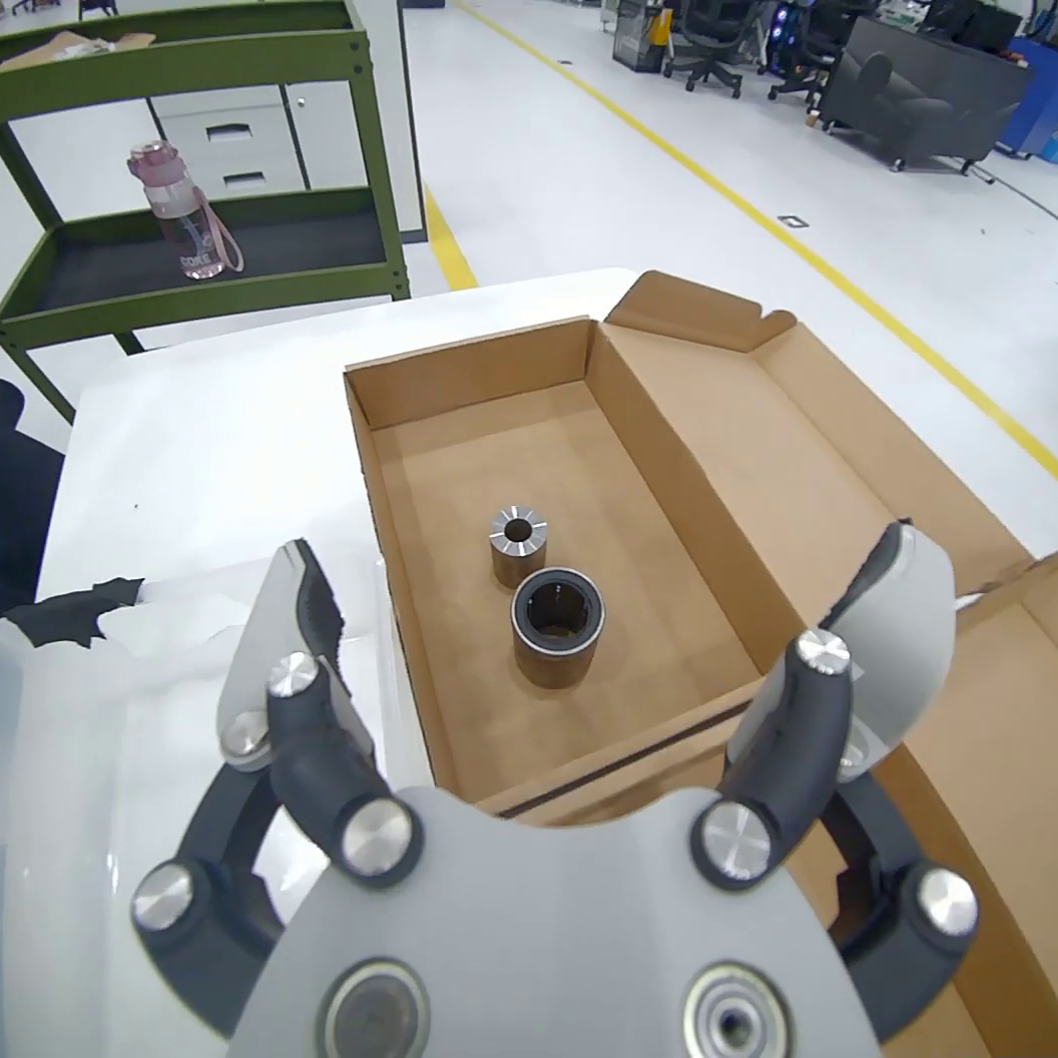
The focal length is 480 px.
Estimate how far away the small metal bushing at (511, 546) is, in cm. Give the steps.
Physical size ≈ 3.4 cm
Edge pixels: (490, 546), (545, 546)
Size in pixels = 545 - 490 = 55 px
Distance = focal length × physical size / size in pixels = 480 × 3.4 / 55 = 29.7 cm
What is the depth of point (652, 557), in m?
0.355
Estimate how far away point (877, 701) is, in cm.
8.1
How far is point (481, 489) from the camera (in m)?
0.382
